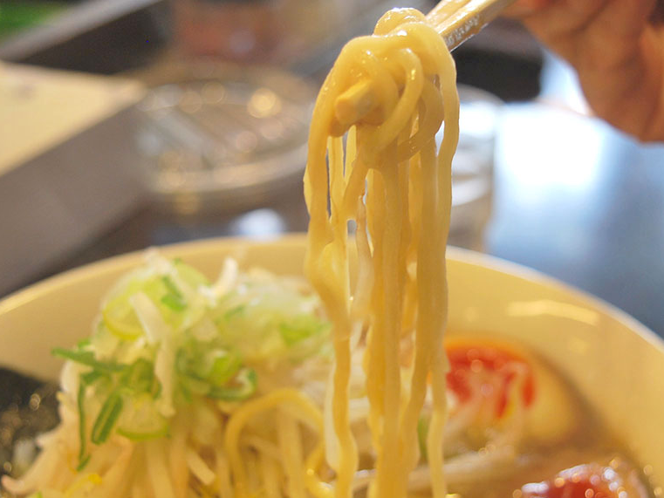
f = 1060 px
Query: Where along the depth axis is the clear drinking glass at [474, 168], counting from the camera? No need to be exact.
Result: 18 inches.
